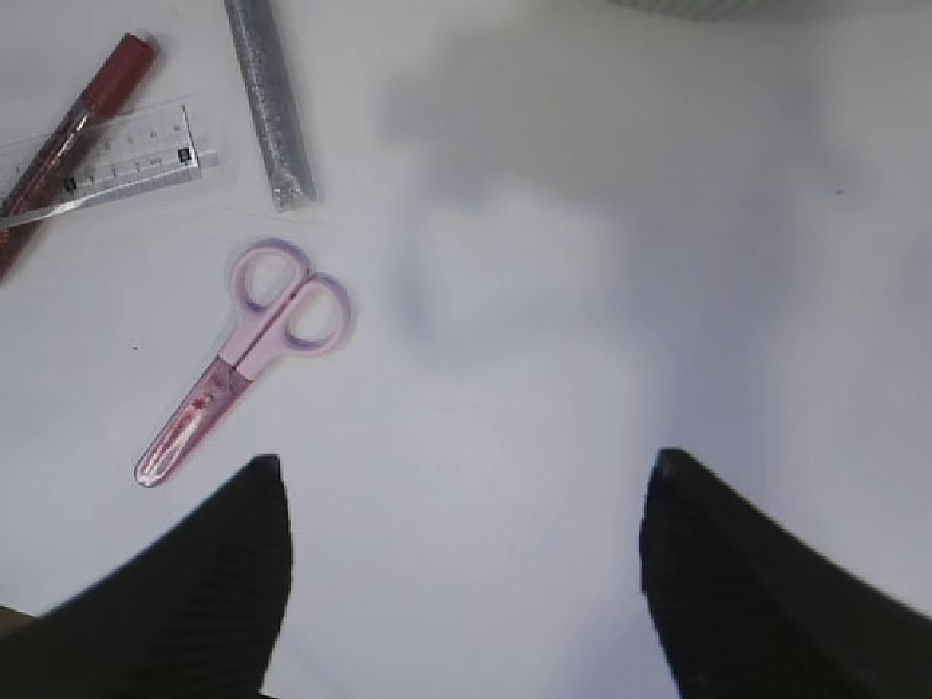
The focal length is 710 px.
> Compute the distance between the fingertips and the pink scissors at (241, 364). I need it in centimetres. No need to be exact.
20
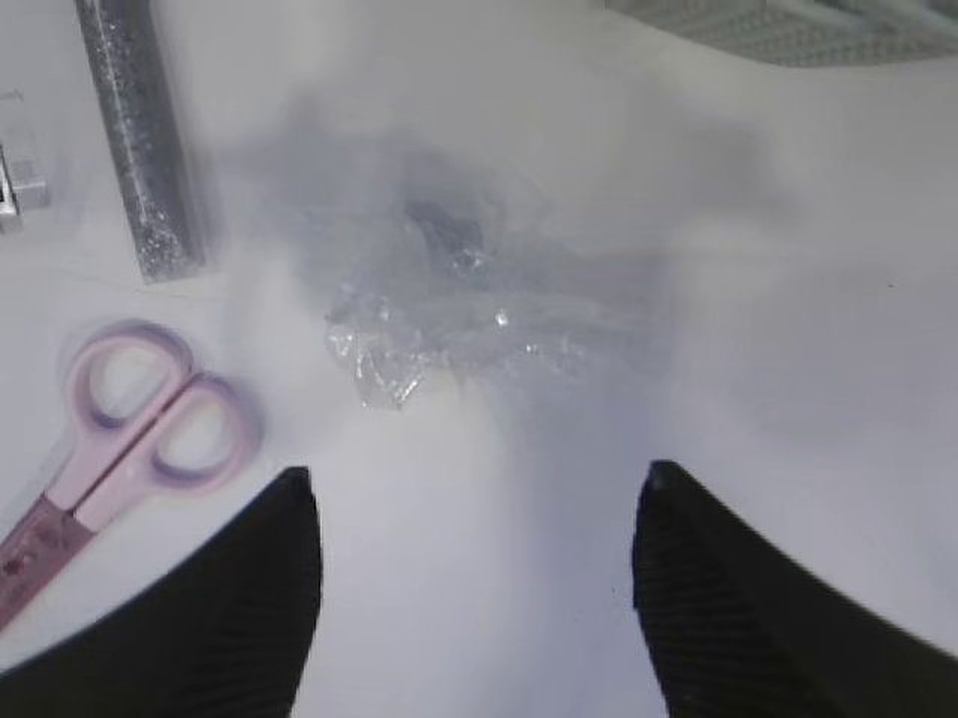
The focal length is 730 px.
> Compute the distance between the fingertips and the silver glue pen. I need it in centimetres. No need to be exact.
13
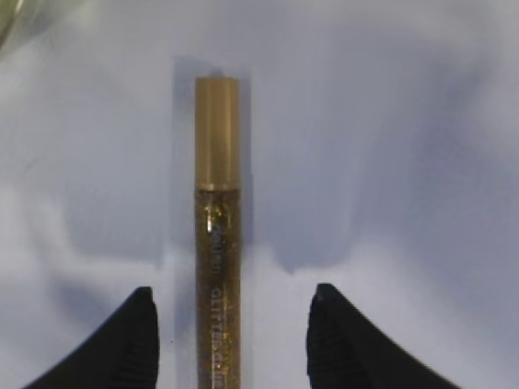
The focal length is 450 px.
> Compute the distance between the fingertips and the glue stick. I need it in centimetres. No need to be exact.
2
